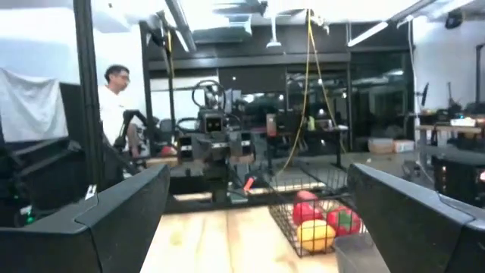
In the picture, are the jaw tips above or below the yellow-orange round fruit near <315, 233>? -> above
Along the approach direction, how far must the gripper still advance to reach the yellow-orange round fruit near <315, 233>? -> 29 cm
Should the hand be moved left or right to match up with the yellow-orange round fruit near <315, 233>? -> right
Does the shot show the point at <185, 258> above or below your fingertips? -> below
